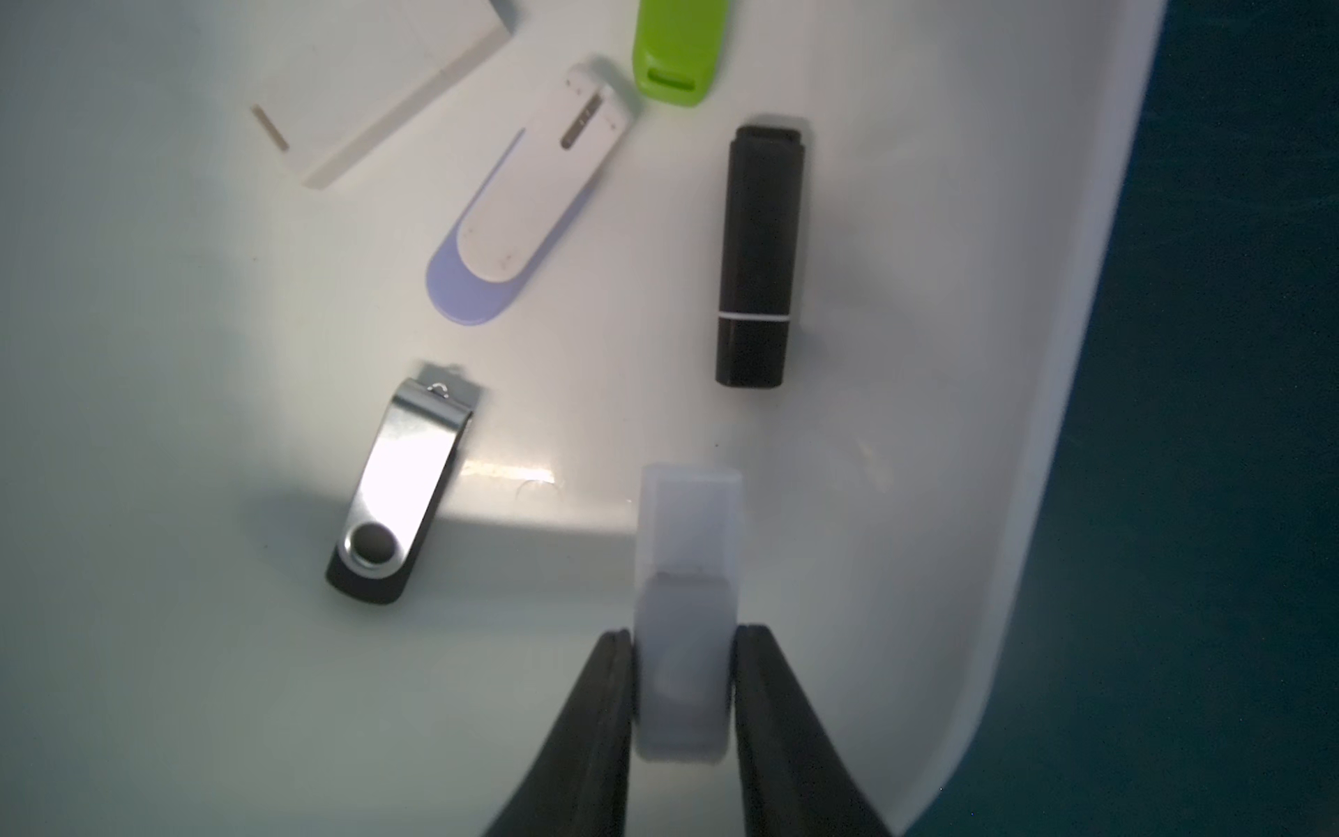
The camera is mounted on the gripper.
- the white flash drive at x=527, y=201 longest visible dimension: 6.5 centimetres
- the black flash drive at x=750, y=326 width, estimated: 1.9 centimetres
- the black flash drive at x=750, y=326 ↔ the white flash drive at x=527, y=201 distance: 6.3 centimetres
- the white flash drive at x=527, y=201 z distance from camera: 11.3 centimetres
